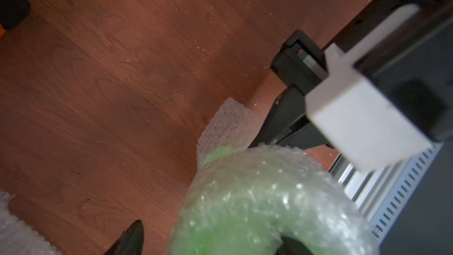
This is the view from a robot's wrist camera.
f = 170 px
| the bubble wrap at pixel x=8, y=248 depth (from camera) (m) | 0.208 |
| wrist-cam gripper alignment to the bubble wrap at pixel x=8, y=248 (m; use signs: + is right and down) | (-0.248, 0.131) |
